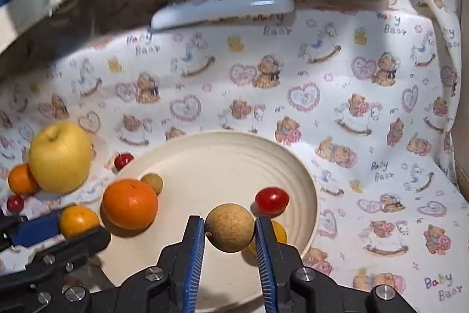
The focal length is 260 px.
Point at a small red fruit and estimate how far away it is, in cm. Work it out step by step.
Pixel: (271, 199)
Edge pixels: (257, 208), (287, 193)
Size in the image = √((287 − 257)² + (208 − 193)²) = 34 px
Actual size ≈ 2.7 cm
Depth = focal length × actual size ÷ size in the image = 260 × 2.7 ÷ 34 = 20.6 cm
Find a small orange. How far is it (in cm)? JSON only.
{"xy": [22, 182], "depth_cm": 26.4}
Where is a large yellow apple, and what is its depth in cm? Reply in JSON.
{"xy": [60, 154], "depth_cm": 25.2}
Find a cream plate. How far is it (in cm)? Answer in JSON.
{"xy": [206, 170], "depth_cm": 27.1}
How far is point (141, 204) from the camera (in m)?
0.21
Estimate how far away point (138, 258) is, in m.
0.20
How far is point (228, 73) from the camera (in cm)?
26.5
